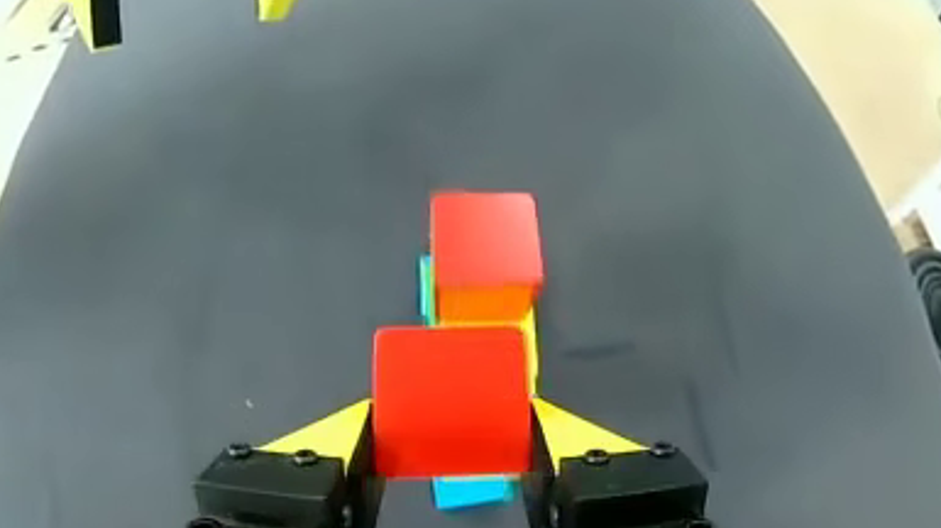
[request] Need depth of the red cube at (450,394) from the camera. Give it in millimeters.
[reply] 93 millimeters
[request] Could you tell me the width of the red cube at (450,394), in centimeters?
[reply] 3.0 centimeters
